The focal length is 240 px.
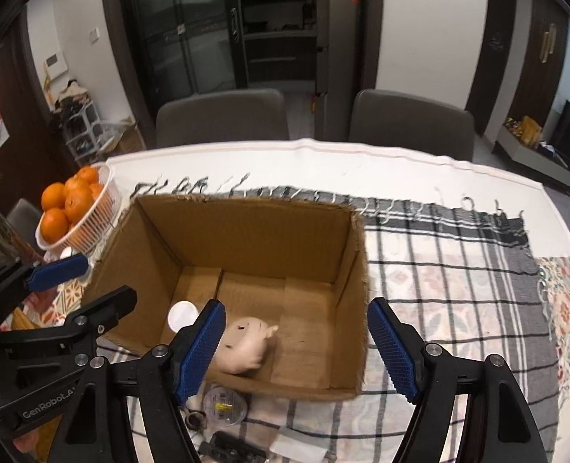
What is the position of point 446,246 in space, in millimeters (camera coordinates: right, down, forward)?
(266, 22, 331)

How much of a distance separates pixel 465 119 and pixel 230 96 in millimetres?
628

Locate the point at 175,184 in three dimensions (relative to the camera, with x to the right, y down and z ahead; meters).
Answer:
(-0.235, -0.102, 0.469)

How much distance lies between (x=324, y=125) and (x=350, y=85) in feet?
1.160

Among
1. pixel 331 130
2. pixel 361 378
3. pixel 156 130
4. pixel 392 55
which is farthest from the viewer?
pixel 331 130

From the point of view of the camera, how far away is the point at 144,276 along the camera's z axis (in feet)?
0.797

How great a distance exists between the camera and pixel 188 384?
6.5 centimetres

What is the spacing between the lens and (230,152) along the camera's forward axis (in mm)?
523

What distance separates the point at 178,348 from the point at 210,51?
153.7cm

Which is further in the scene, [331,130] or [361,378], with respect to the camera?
[331,130]

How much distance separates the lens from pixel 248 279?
31.5cm

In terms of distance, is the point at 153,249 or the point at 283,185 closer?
the point at 153,249

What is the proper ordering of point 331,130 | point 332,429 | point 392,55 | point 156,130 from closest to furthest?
point 332,429 < point 156,130 < point 392,55 < point 331,130

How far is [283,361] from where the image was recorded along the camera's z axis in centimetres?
24.6

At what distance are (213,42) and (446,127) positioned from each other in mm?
1286

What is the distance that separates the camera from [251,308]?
0.292 m

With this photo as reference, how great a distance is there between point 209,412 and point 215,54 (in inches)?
61.29

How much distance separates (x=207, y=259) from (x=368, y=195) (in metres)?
0.291

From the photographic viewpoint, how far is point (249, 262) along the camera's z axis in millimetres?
291

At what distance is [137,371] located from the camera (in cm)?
6.1

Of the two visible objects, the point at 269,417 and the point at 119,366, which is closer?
the point at 119,366

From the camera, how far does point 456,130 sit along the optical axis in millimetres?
485

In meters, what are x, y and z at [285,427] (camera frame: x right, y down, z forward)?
(-0.003, 0.219, 0.202)
